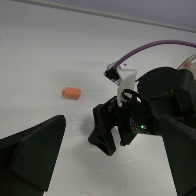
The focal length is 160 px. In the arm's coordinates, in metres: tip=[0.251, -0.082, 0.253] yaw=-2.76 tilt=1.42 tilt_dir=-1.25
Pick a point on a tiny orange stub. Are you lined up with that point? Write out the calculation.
Tiny orange stub: at (72, 92)
Where the gripper would land, going straight down: (79, 160)
Offset right in the image: about -0.037 m
Offset up in the image: about 0.154 m
Image right, in the arm's axes = (cos(yaw), sin(yaw)) = (cos(-2.76), sin(-2.76)) = (-0.928, -0.372)
Image up, in the arm's axes = (-sin(yaw), cos(yaw)) = (0.372, -0.928)
Move = offset right * image right + offset up * image up = -0.037 * (-0.928, -0.372) + 0.154 * (0.372, -0.928) = (0.092, -0.129) m
New position = tip + move = (0.251, -0.082) + (0.092, -0.129) = (0.343, -0.211) m
Distance to move = sqrt(0.092^2 + (-0.129)^2) = 0.158 m
Lined up (within 0.02 m)? 0.158 >= 0.02, so no
